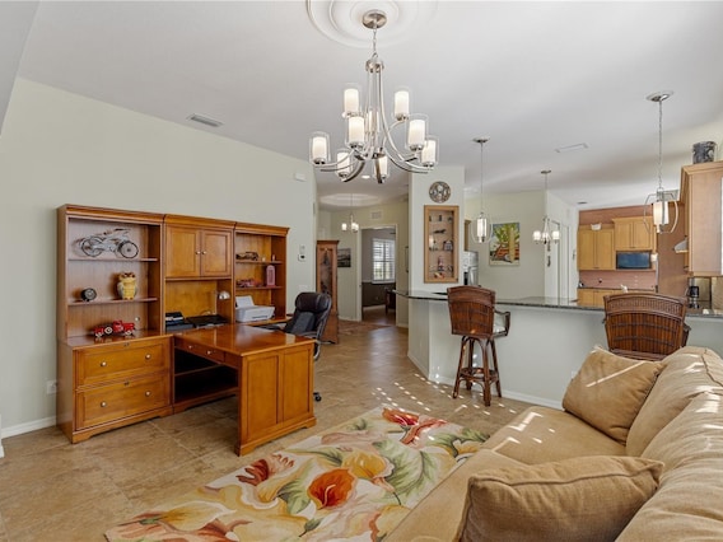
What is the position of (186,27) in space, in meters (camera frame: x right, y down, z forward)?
(-1.10, -1.54, 2.47)

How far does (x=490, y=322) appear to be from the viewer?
12.0ft

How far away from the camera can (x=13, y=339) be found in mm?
3136

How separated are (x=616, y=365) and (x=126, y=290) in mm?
3827

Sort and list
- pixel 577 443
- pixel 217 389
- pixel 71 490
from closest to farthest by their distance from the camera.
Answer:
pixel 577 443, pixel 71 490, pixel 217 389

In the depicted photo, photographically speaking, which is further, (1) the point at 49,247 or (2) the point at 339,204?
(2) the point at 339,204

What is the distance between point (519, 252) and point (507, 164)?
2531 mm

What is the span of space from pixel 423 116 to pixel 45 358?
3.58m

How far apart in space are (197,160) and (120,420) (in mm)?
2681

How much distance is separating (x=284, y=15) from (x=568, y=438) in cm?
283

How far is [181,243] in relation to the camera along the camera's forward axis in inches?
151

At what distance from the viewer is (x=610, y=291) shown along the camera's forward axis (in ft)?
28.5

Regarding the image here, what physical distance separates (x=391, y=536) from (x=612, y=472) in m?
0.73

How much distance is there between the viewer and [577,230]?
9.75 metres

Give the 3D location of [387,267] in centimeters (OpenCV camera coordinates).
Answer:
(78, -10, 1188)

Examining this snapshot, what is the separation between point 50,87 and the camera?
3272mm

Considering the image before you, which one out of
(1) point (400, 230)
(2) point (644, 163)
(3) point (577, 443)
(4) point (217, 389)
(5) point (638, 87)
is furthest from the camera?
(1) point (400, 230)

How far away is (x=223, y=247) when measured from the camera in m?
4.20

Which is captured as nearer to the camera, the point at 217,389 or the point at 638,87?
the point at 638,87

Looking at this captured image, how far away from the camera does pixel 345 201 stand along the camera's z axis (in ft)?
28.2

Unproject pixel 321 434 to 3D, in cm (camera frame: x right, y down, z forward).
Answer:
(-32, 130, 313)

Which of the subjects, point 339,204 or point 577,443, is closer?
point 577,443

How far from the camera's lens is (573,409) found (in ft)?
7.64
